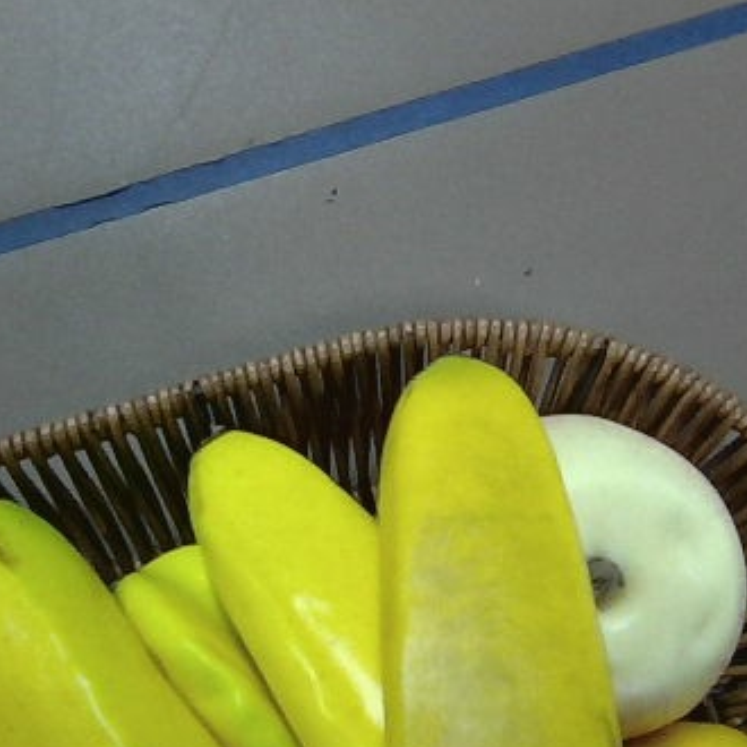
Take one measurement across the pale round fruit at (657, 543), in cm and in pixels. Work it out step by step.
Physical span: about 6.3 cm
Edges: (629, 429), (698, 703)
Span in the image = sqrt((698 - 629)^2 + (703 - 429)^2) = 283 px
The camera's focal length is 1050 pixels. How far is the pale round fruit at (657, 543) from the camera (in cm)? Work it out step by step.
Depth = focal length * physical span / span in the image = 1050 * 6.3 / 283 = 23.4 cm
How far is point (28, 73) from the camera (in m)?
0.327
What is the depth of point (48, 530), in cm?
23.8
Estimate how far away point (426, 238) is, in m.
0.321
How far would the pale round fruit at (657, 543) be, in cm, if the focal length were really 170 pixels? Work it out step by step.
Depth = focal length * physical span / span in the image = 170 * 6.3 / 283 = 3.8 cm
